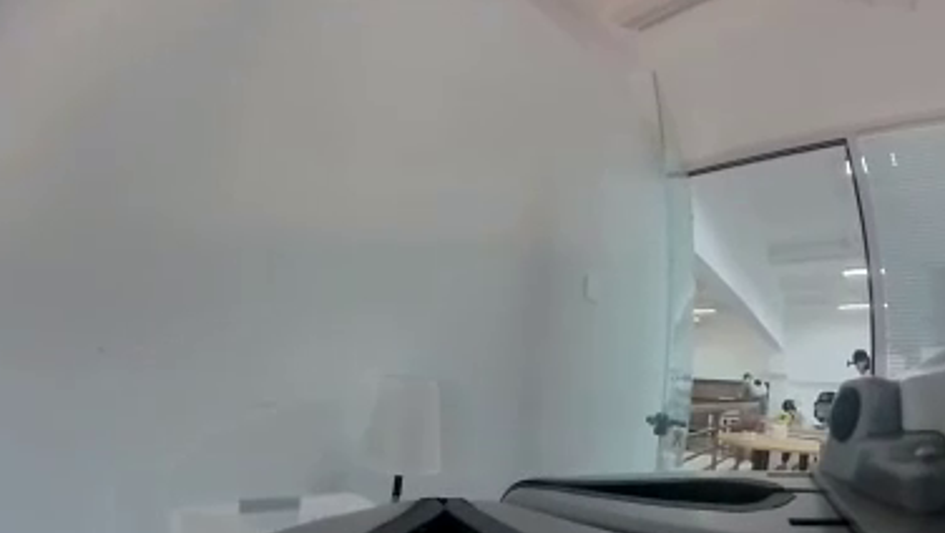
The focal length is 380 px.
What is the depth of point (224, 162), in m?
0.62
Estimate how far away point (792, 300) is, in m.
2.70
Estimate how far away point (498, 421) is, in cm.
99.5
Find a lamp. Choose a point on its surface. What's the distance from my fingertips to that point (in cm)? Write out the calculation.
Where the fingertips would meet: pixel (464, 483), depth ≈ 11.0 cm
Lamp: pixel (400, 441), depth ≈ 65.7 cm
Ahead = object depth - fingertip depth = 65.7 - 11.0 = 54.7 cm
Right of the fingertips ≈ -7.6 cm
Down from the fingertips ≈ 18.3 cm
Distance = sqrt(ahead^2 + right^2 + down^2) = sqrt(54.7^2 + (-7.6)^2 + 18.3^2) = 58.2 cm
